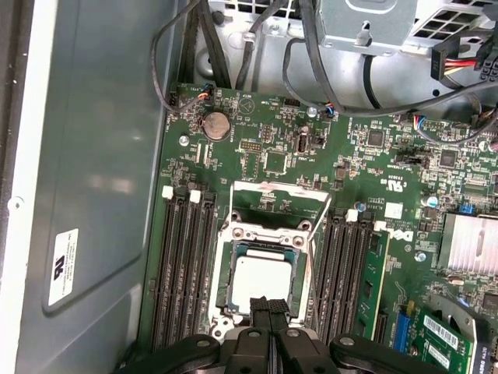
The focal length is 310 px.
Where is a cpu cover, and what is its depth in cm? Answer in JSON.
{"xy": [276, 188], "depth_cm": 23.9}
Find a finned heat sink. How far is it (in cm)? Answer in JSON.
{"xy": [471, 242], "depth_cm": 22.6}
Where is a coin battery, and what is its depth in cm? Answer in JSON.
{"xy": [216, 124], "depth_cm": 23.2}
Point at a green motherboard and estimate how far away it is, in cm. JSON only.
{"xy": [257, 156], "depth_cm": 23.9}
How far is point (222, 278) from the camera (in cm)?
24.1
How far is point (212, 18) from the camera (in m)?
0.249
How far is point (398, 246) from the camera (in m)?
0.240
